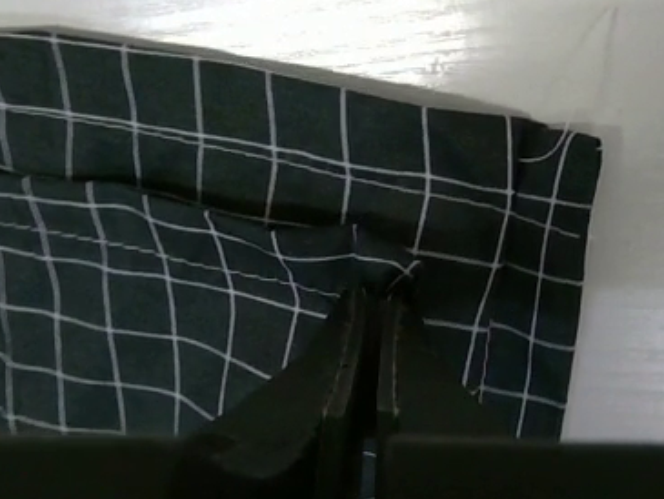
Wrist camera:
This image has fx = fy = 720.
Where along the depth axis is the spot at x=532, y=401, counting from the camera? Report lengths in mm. roughly 159 mm
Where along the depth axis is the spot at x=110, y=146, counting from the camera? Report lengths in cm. roughly 16.9 cm
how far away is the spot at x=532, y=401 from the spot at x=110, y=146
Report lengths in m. roughly 0.113 m
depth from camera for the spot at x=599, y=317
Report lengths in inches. roughly 6.0 in
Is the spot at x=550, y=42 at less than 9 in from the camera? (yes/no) yes
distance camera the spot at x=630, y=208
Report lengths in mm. roughly 141 mm
